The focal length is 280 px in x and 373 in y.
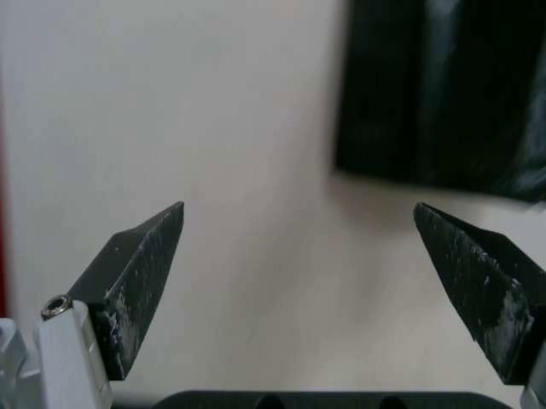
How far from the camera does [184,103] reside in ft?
1.250

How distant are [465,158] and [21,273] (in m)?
0.663

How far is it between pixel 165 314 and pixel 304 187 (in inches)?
10.60

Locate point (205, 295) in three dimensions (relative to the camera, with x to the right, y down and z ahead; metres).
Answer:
(-0.110, 0.106, 0.443)

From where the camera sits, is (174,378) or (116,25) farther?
(174,378)

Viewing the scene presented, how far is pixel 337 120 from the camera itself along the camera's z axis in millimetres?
365

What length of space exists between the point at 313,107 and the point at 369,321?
0.949 feet

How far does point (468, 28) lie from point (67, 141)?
0.545 metres

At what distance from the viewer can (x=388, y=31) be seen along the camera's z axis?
1.112 feet

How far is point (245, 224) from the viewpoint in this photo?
0.422 m

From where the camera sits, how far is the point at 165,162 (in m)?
0.396

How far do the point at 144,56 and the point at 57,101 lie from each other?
0.424 feet

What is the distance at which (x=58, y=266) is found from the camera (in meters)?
0.417

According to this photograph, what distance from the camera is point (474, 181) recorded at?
1.285 feet

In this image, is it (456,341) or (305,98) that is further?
(456,341)

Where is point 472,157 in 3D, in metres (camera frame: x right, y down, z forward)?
(0.277, -0.052, 0.384)

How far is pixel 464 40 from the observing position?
1.149 feet

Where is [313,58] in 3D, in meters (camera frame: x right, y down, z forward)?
(0.053, -0.152, 0.379)

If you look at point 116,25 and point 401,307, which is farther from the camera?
point 401,307

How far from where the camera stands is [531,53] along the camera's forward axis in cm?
35.3

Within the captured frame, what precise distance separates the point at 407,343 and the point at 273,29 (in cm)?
45.0
